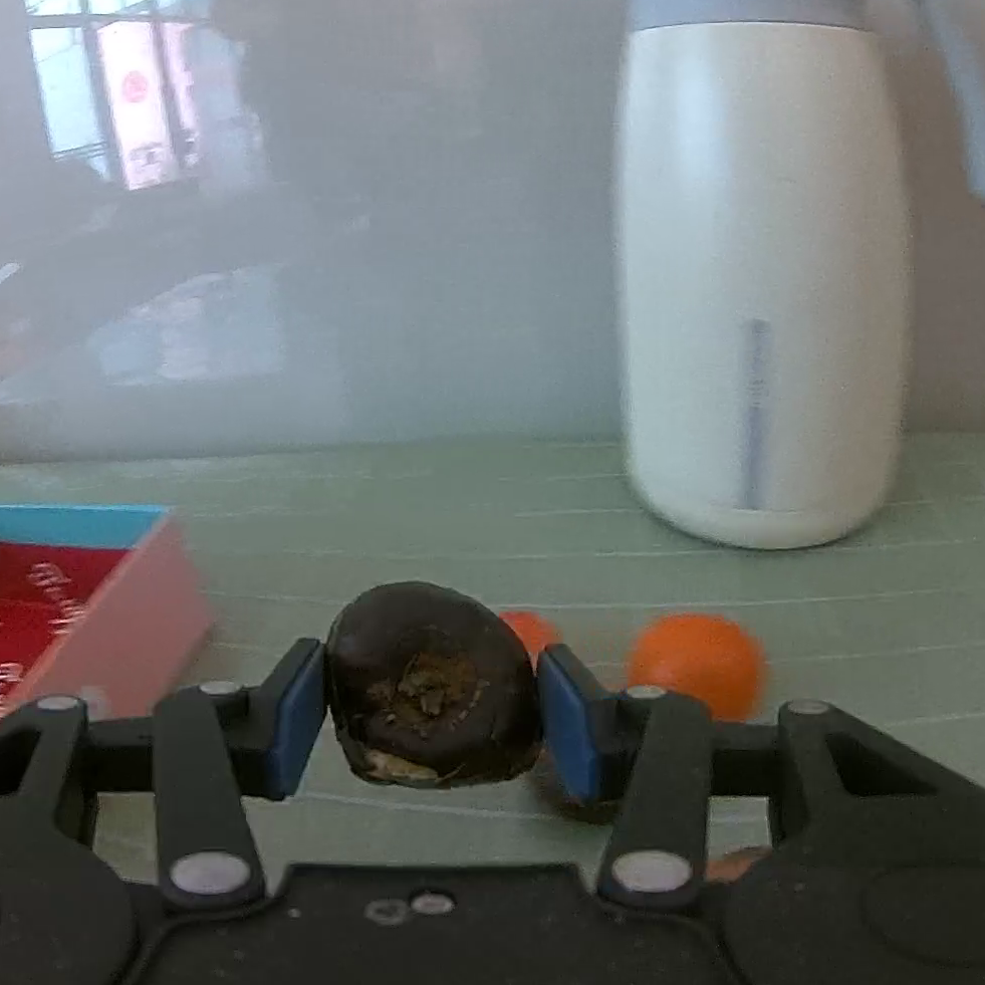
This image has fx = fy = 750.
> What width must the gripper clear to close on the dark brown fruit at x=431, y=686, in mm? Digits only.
33
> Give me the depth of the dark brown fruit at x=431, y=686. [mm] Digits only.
115
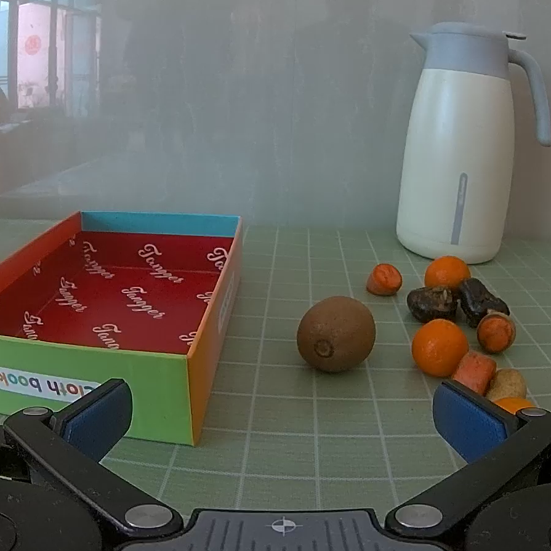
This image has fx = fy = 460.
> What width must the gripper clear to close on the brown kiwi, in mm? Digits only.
50
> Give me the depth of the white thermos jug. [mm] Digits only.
446
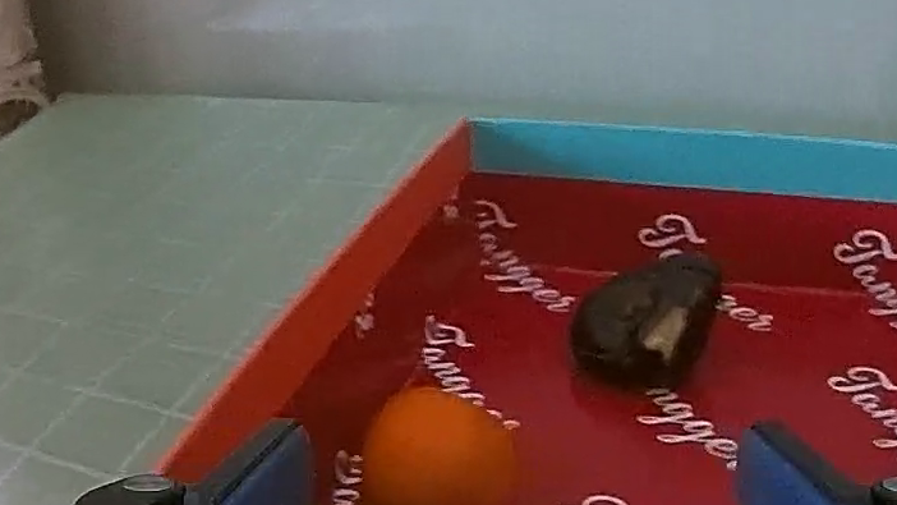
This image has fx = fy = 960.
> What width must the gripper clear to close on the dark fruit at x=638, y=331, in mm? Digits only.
40
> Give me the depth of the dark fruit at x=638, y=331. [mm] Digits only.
270
